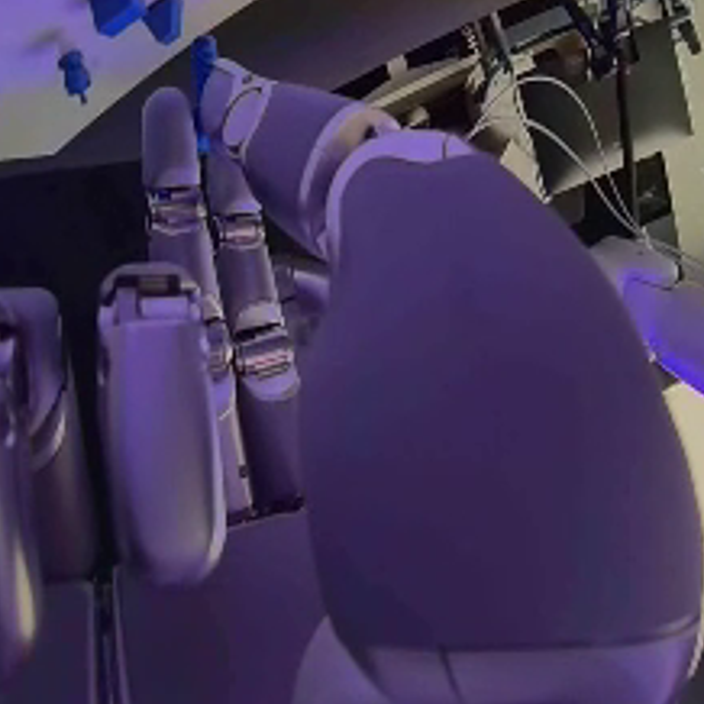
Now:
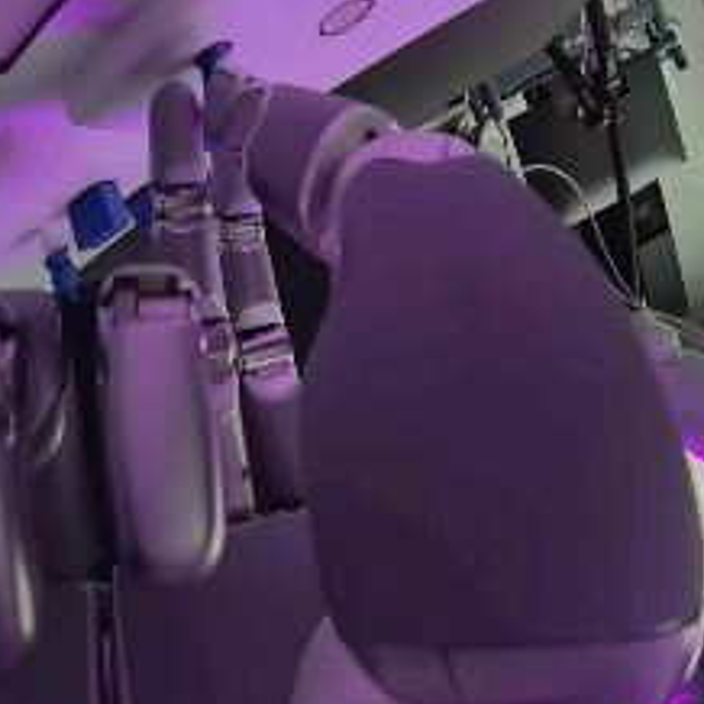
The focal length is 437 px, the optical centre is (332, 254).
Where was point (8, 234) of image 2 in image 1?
[25, 31]
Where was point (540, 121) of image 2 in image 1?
[548, 83]
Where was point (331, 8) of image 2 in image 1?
out of view
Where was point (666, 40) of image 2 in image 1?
[679, 13]
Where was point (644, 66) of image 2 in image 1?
[655, 36]
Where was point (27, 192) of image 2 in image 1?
out of view
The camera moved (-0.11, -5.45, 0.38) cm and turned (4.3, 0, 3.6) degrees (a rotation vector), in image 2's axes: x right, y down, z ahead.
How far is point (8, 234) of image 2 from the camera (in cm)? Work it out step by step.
In image 1: (25, 31)
Lens distortion: too large to triangulate
Estimated depth ≈ 15.6 cm
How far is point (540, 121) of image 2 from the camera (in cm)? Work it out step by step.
In image 1: (548, 83)
Lens distortion: too large to triangulate
Estimated depth ≈ 138.6 cm
